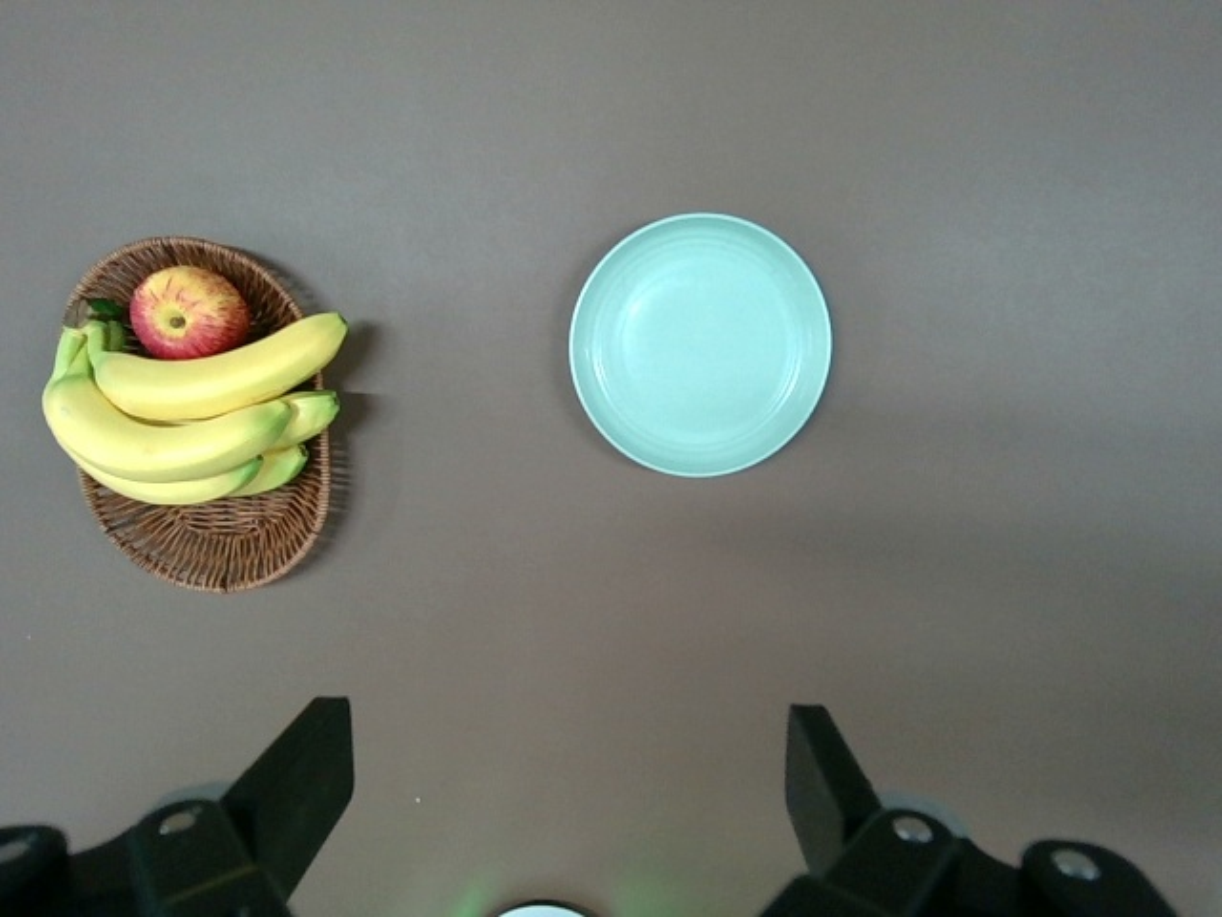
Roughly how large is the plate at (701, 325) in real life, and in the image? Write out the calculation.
Physical size: about 19.9 cm
Opposite edges: (700, 214), (700, 476)
Apparent size = 476 - 214 = 262 px
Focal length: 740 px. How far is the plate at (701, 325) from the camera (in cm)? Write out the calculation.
Distance = focal length * physical size / apparent size = 740 * 19.9 / 262 = 56.2 cm
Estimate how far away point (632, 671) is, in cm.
64.7
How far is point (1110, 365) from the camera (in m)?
0.584
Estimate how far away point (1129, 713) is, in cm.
64.5
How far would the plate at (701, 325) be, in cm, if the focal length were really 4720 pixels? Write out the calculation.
Distance = focal length * physical size / apparent size = 4720 * 19.9 / 262 = 358.5 cm
